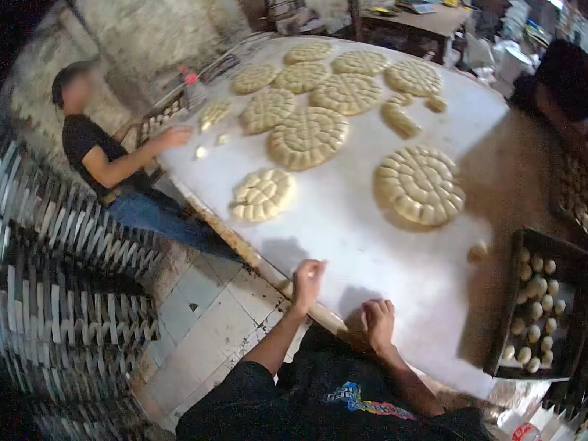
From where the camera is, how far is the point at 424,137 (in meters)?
0.626

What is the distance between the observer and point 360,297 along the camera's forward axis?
50.5cm

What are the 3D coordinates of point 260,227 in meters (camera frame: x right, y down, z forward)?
(-0.098, 0.021, 0.667)

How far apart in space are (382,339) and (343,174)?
0.451m

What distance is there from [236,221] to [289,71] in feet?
2.515

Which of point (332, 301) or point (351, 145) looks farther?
point (351, 145)

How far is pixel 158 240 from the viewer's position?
6.273 ft

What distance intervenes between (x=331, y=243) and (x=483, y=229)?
1.386 feet

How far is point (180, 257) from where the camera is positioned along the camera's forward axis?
74.17 inches

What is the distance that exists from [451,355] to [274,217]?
0.627m

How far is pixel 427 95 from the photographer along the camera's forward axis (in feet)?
2.190

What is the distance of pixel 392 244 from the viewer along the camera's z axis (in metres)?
0.530

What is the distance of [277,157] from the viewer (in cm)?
72.3

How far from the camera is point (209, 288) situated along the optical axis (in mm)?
1696

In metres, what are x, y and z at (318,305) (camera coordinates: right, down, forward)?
(0.058, 0.205, 0.521)

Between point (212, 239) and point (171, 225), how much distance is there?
0.452 metres

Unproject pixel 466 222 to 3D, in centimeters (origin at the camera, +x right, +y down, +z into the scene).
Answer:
(44.8, 0.2, 46.4)

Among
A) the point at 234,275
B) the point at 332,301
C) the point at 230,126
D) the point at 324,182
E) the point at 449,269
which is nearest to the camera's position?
the point at 449,269

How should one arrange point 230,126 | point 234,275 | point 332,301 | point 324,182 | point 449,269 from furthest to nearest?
point 234,275, point 230,126, point 324,182, point 332,301, point 449,269

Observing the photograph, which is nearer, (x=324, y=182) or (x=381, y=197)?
(x=381, y=197)

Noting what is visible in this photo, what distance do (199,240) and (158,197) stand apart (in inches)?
21.38

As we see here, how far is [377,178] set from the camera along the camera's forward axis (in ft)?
1.946
